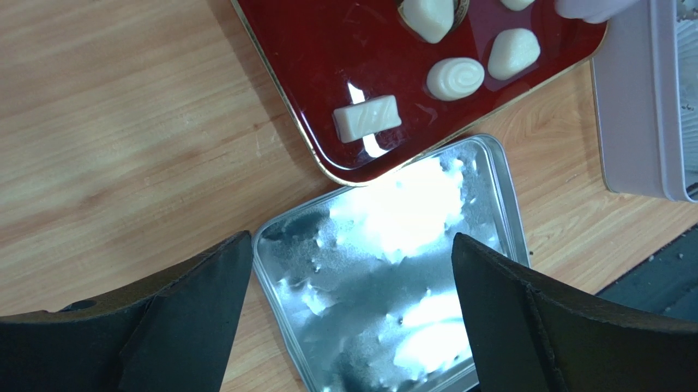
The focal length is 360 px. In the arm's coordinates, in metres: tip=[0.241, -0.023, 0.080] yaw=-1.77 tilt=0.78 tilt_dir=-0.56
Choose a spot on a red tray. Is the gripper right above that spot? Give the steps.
Red tray: pixel (338, 45)
Where the gripper would land: (313, 211)
Offset right in the image ≈ 0.017 m
Offset up in the image ≈ 0.099 m
Image right, in the arm's axes = (cos(yaw), sin(yaw)) = (cos(-1.77), sin(-1.77)) = (-0.198, -0.980)
Image up, in the arm's axes = (-sin(yaw), cos(yaw)) = (0.980, -0.198)
Move = offset right × image right + offset up × image up = 0.017 × (-0.198, -0.980) + 0.099 × (0.980, -0.198) = (0.094, -0.036) m
New position = tip + move = (0.241, -0.023) + (0.094, -0.036) = (0.335, -0.059) m
Length of the move = √(0.094² + (-0.036)²) = 0.101 m
Lined up (within 0.02 m)? 0.101 ≥ 0.02, so no
